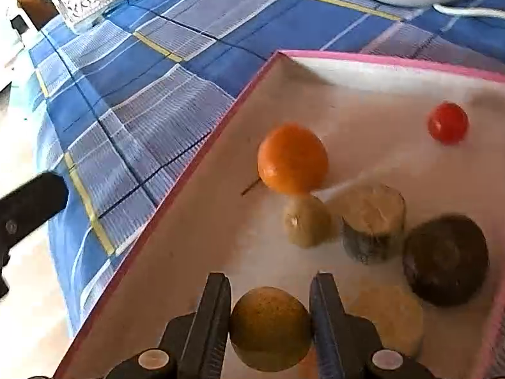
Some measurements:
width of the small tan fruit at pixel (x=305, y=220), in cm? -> about 2.5 centimeters
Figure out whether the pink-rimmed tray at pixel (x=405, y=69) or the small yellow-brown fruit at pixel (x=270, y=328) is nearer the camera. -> the small yellow-brown fruit
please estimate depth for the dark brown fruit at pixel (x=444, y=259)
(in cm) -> about 16.2 centimeters
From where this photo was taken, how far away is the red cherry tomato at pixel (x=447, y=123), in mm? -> about 215 millimeters
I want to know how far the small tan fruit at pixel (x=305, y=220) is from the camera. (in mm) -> about 201 millimeters
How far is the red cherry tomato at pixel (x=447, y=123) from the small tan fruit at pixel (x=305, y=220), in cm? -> about 10.3 centimeters
